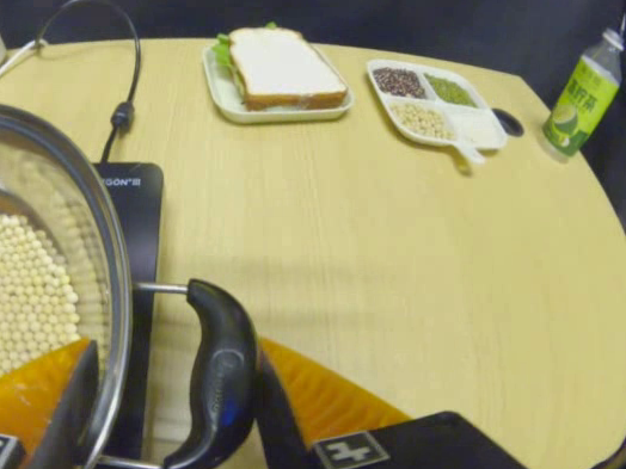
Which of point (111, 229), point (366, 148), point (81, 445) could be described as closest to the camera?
point (81, 445)

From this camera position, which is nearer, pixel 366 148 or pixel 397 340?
pixel 397 340

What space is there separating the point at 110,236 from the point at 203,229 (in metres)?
0.163

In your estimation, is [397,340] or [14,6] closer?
[397,340]

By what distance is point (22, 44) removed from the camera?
0.424 metres

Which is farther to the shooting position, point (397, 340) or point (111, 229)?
point (397, 340)

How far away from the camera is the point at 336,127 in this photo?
38.8 centimetres

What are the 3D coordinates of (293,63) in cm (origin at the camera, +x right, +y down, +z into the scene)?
(-0.9, -20.4, 37.6)

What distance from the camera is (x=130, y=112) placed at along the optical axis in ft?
1.039

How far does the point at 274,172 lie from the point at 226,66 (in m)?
0.163

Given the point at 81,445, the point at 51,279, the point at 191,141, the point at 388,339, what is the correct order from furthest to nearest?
1. the point at 191,141
2. the point at 388,339
3. the point at 51,279
4. the point at 81,445

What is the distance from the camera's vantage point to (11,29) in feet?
1.283

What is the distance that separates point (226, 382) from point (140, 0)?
1.967 feet

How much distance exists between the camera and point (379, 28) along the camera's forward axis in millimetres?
581

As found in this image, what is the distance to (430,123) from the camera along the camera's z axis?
0.405 meters

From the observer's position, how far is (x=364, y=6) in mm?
540

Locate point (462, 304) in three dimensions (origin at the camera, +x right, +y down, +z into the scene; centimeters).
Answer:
(12.9, 6.6, 30.1)

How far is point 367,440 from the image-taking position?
8.3cm

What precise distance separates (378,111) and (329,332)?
0.284 metres

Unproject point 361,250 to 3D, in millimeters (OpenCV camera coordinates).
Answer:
(40, 14, 310)

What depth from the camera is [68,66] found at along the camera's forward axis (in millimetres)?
370

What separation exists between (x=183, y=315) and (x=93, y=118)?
0.251 m

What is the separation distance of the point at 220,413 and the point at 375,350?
0.175 meters
